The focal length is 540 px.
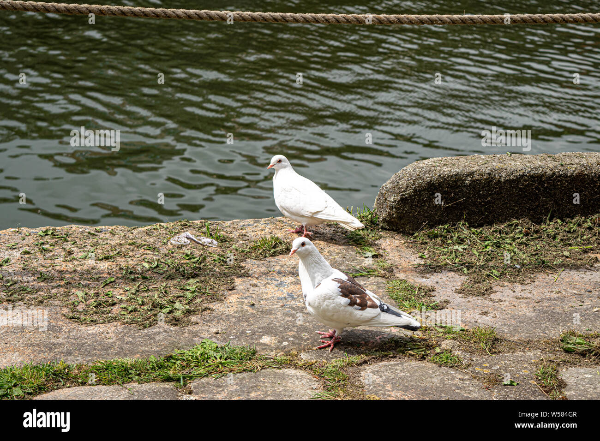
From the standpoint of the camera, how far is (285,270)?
5.49 m

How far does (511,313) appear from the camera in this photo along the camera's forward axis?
459cm

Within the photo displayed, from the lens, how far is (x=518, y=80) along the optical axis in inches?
516

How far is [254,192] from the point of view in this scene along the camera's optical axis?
9023 millimetres

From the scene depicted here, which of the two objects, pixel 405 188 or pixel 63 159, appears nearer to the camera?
pixel 405 188

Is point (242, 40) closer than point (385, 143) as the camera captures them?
No

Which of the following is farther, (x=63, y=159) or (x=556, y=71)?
(x=556, y=71)

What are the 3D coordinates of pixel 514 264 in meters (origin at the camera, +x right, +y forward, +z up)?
(2.14, 5.39, -0.44)

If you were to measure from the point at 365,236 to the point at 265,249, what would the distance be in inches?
46.3

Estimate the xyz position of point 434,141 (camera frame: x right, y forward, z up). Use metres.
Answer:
(2.65, 10.63, 1.56)

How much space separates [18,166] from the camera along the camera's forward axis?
9.13 meters

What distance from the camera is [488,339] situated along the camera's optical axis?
4164 millimetres

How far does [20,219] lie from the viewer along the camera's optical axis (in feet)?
26.6

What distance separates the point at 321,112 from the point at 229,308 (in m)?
7.37

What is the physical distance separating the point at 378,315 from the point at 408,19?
3.10 m

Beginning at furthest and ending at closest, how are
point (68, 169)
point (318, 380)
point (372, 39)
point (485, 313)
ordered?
1. point (372, 39)
2. point (68, 169)
3. point (485, 313)
4. point (318, 380)

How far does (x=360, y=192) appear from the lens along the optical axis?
9055mm

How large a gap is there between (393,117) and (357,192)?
305 centimetres

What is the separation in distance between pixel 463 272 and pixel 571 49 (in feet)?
41.2

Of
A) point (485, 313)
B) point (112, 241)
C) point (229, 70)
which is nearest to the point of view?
point (485, 313)

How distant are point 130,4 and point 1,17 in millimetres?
3531

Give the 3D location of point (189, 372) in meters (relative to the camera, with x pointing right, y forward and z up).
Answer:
(-0.78, 3.83, -1.08)
